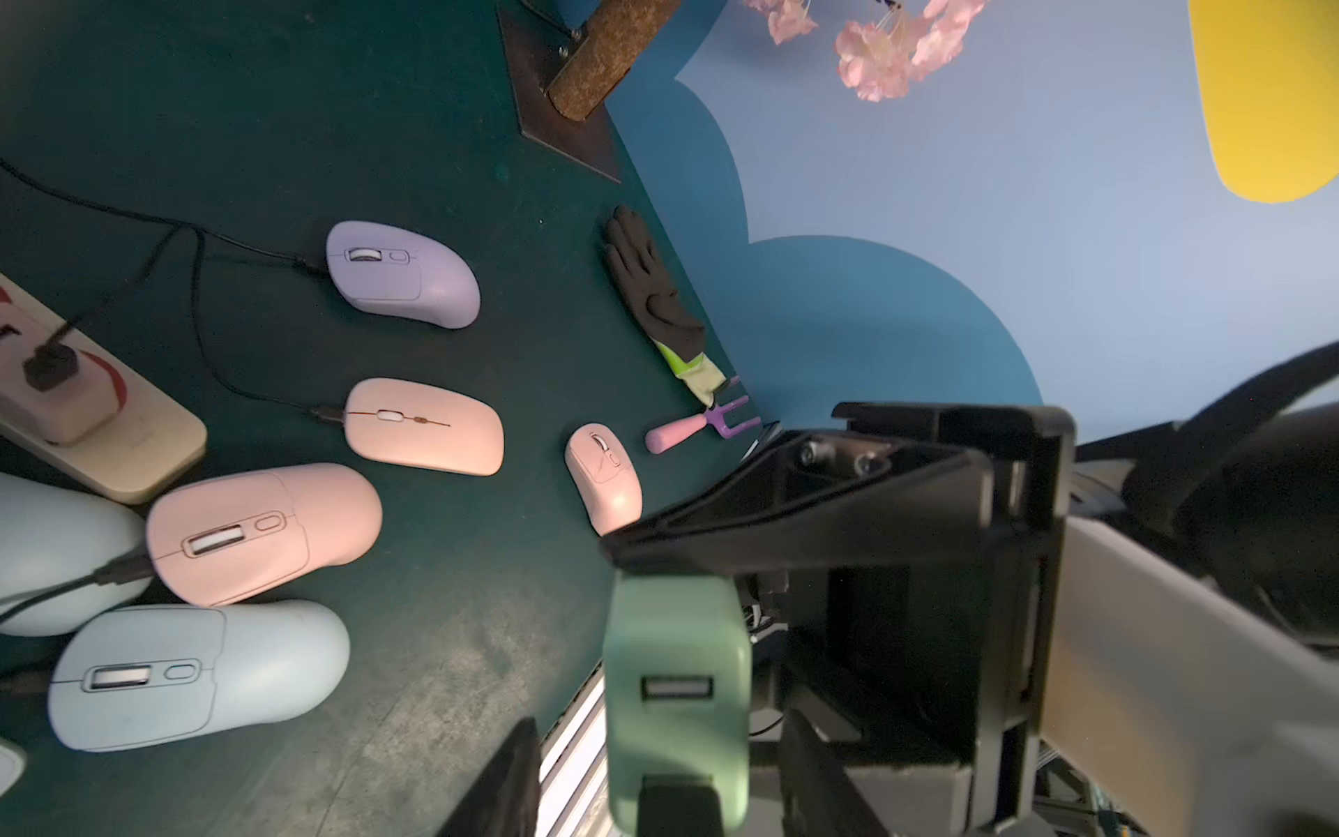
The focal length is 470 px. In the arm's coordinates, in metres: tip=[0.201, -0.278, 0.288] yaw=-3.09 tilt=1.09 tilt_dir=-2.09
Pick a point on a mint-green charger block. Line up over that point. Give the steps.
Mint-green charger block: at (677, 653)
Spot straight below the gripper: (661, 719)
Gap right in the image ≈ -0.009 m, after correcting for the viewing angle (in raw pixels, the point is right of the landing spot)
Gap up in the image ≈ 0.012 m
Image right, in the arm's axes = (cos(yaw), sin(yaw)) = (cos(-3.09), sin(-3.09)) = (-0.999, -0.052)
Image up, in the arm's axes = (-sin(yaw), cos(yaw)) = (0.052, -0.999)
Move = gap right × image right + gap up × image up = -0.009 × (-0.999, -0.052) + 0.012 × (0.052, -0.999) = (0.010, -0.012) m
New position = tip + move = (0.201, -0.278) + (0.010, -0.012) = (0.211, -0.290) m
Distance to move = √(0.010² + (-0.012)²) = 0.016 m
Lined up before moving (within 0.02 m)? 0.016 < 0.02, so yes
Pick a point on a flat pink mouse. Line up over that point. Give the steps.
Flat pink mouse: at (427, 427)
Spot straight below the gripper: (661, 719)
Gap right in the image ≈ 0.025 m, after correcting for the viewing angle (in raw pixels, the point is left of the landing spot)
Gap up in the image ≈ 0.147 m
Image right, in the arm's axes = (cos(yaw), sin(yaw)) = (cos(-3.09), sin(-3.09)) = (-0.999, -0.052)
Image up, in the arm's axes = (-sin(yaw), cos(yaw)) = (0.052, -0.999)
Move = gap right × image right + gap up × image up = 0.025 × (-0.999, -0.052) + 0.147 × (0.052, -0.999) = (-0.017, -0.148) m
New position = tip + move = (0.201, -0.278) + (-0.017, -0.148) = (0.184, -0.426) m
Distance to move = √((-0.017)² + (-0.148)²) = 0.149 m
Lined up before moving (within 0.02 m)? 0.149 ≥ 0.02, so no
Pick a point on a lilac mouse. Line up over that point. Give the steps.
Lilac mouse: at (405, 276)
Spot straight below the gripper: (661, 719)
Gap right in the image ≈ -0.012 m
Gap up in the image ≈ 0.242 m
Image right, in the arm's axes = (cos(yaw), sin(yaw)) = (cos(-3.09), sin(-3.09)) = (-0.999, -0.052)
Image up, in the arm's axes = (-sin(yaw), cos(yaw)) = (0.052, -0.999)
Move = gap right × image right + gap up × image up = -0.012 × (-0.999, -0.052) + 0.242 × (0.052, -0.999) = (0.025, -0.241) m
New position = tip + move = (0.201, -0.278) + (0.025, -0.241) = (0.226, -0.519) m
Distance to move = √(0.025² + (-0.241)²) = 0.242 m
Lined up before moving (within 0.02 m)? 0.242 ≥ 0.02, so no
